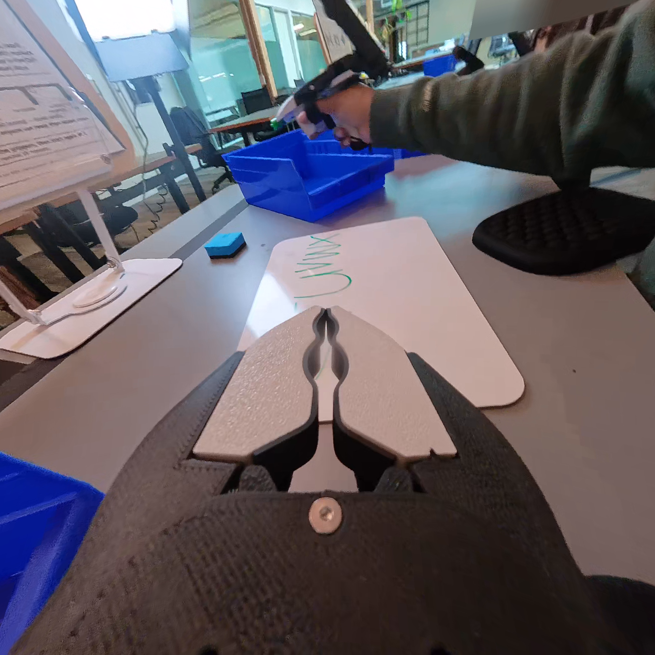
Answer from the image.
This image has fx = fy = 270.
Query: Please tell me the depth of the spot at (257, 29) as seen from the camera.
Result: 415.4 cm.
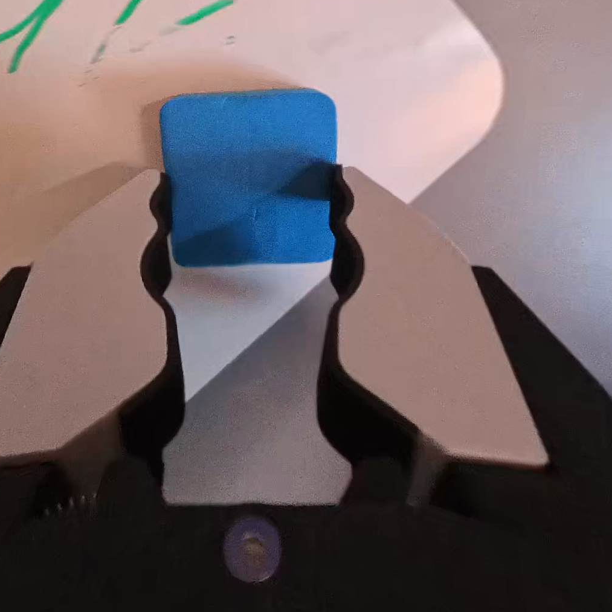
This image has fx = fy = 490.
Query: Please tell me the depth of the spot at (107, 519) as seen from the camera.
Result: 5.6 cm.
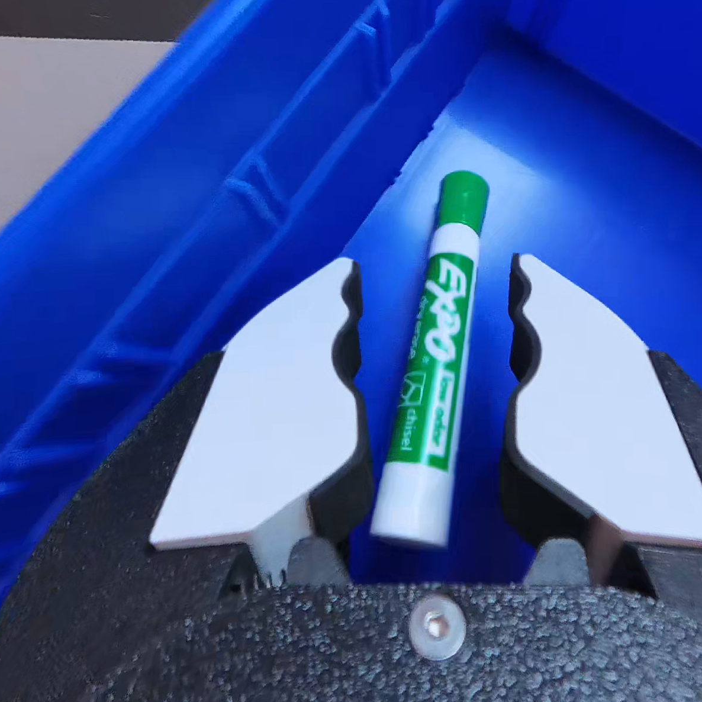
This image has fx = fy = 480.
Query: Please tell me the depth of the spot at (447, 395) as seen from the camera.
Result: 12.6 cm.
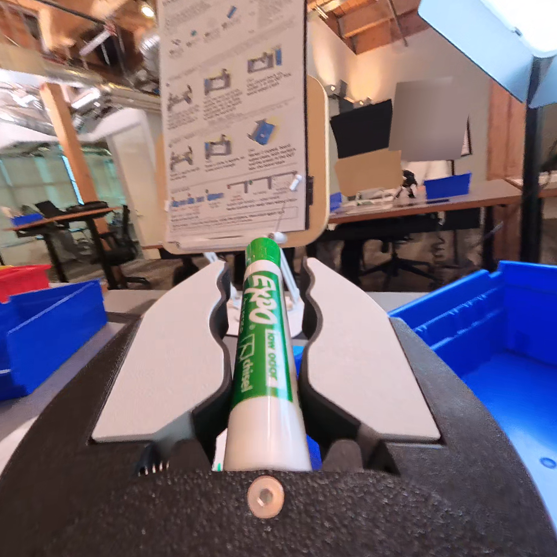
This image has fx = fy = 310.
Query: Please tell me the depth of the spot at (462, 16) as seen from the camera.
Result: 39.6 cm.
